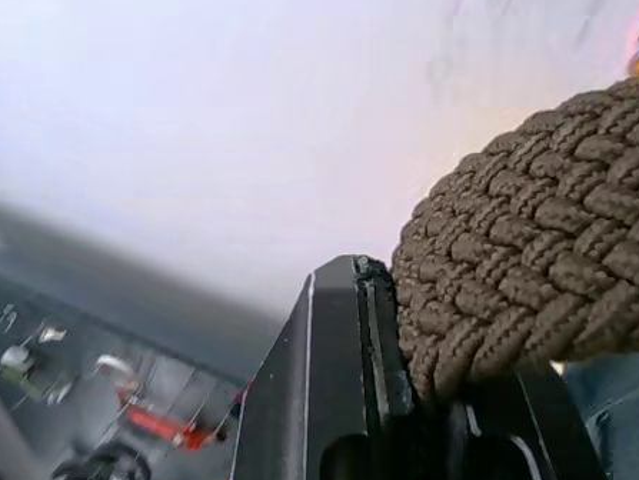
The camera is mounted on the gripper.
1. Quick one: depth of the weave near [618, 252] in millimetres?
57 mm
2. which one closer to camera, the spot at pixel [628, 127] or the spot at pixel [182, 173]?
The spot at pixel [628, 127]
